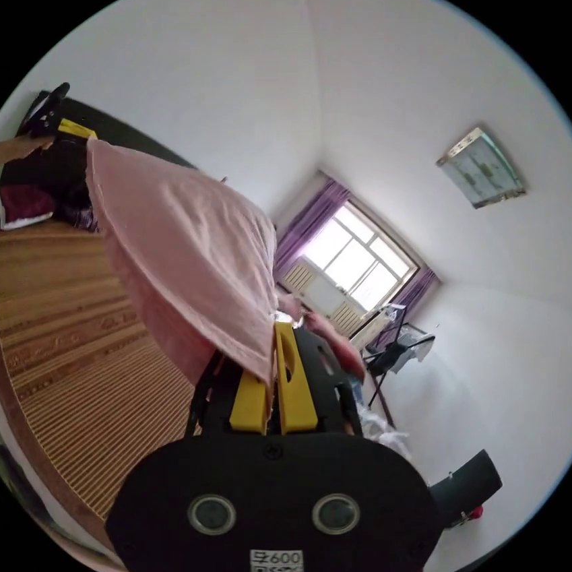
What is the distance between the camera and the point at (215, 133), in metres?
It's roughly 2.058 m from the lens.

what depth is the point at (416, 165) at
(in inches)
I'd say 109.6 in.

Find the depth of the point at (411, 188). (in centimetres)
I'd estimate 345.5 cm.

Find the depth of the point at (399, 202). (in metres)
Roughly 4.305 m from the viewpoint.

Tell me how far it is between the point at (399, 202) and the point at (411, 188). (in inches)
Just about 34.1 in.

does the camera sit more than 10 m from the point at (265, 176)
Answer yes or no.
no

